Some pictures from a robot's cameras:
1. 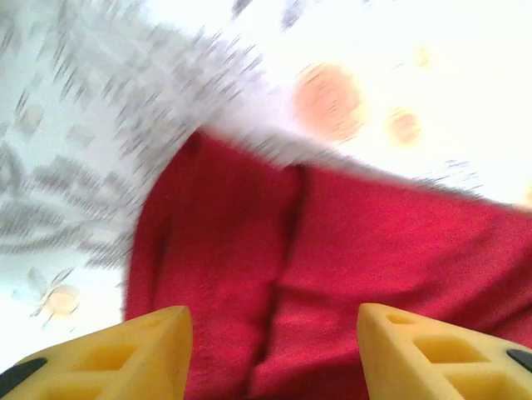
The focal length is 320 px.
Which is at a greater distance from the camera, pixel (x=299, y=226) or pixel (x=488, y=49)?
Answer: Pixel (x=488, y=49)
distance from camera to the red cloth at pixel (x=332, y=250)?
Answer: 14.8 centimetres
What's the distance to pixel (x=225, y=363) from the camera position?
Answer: 13.6 centimetres
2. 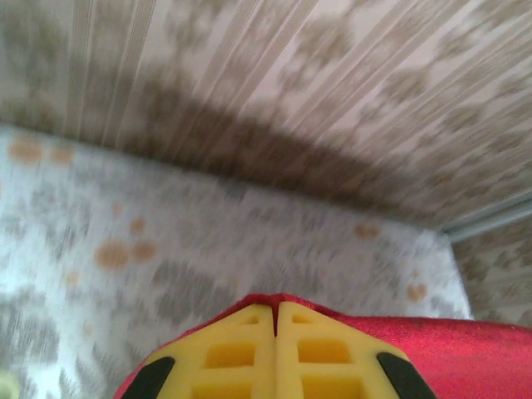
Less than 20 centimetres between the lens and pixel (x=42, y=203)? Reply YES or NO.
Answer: NO
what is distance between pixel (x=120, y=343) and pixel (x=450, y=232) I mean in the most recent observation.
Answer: 86.9 centimetres
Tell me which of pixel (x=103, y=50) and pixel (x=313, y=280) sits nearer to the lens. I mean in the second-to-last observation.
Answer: Pixel (x=103, y=50)
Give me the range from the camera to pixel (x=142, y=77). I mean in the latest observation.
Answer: 39.3 centimetres
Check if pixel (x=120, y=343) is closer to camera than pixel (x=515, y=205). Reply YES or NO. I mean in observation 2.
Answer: YES
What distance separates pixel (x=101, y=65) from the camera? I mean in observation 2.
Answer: 37.4 centimetres
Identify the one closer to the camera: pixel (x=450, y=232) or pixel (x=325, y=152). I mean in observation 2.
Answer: Pixel (x=325, y=152)
